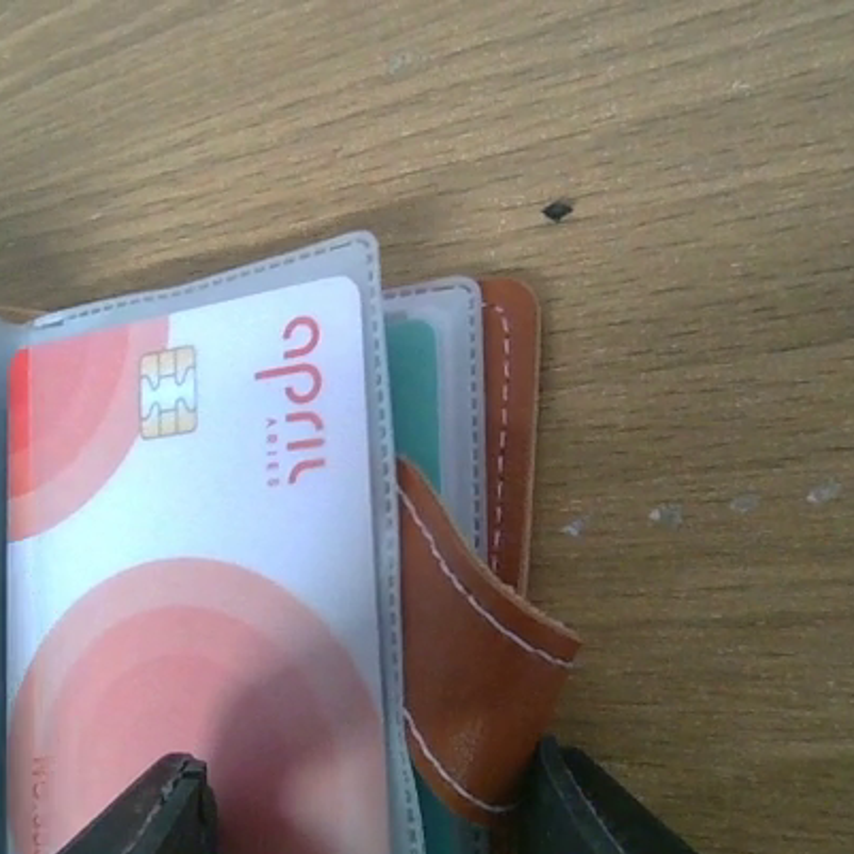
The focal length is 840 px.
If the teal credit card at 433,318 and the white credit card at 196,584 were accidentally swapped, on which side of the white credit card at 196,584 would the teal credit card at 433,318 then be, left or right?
left
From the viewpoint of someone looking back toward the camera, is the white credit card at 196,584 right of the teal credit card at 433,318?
yes
